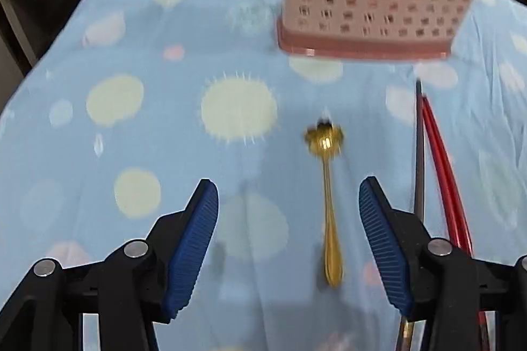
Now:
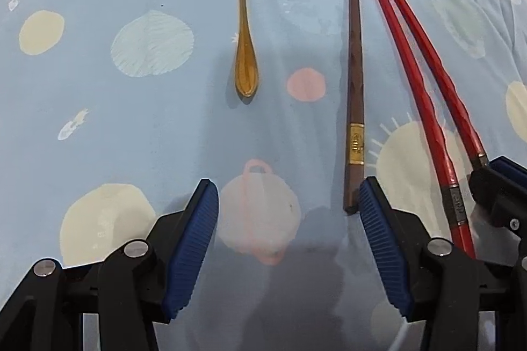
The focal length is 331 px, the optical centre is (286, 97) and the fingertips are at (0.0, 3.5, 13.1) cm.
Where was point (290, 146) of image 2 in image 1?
[362, 322]
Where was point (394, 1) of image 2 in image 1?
[450, 182]
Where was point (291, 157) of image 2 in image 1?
[362, 330]
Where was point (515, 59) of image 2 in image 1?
out of view
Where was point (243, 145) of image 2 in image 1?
[329, 322]
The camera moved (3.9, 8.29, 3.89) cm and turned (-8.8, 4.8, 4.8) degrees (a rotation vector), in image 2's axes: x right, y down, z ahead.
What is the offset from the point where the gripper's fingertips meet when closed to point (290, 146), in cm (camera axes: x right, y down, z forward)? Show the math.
Match in image 1: (362, 322)
Lens distortion: too large to triangulate
Depth: about 14.4 cm
Right of the camera = (x - centre x) * depth / focal length = (290 - 286) * 14.4 / 331 = 0.2 cm
Down from the camera = (y - centre y) * depth / focal length = (146 - 97) * 14.4 / 331 = 2.1 cm
Offset = (right, down, depth) - fingertips = (0.2, 2.1, 14.4) - (0.0, 3.5, 13.1) = (0.2, -1.4, 1.3) cm
Would the fingertips close on that exact spot? no
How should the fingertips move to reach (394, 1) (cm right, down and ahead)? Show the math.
Match in image 1: (450, 182)
Lens distortion: too large to triangulate
Depth: about 20.6 cm
Right of the camera: about 7.1 cm
Down from the camera: about -6.4 cm
Offset = (right, down, depth) - fingertips = (7.1, -6.4, 20.6) - (0.0, 3.5, 13.1) = (7.1, -9.9, 7.5) cm
Would the fingertips close on that exact spot? no
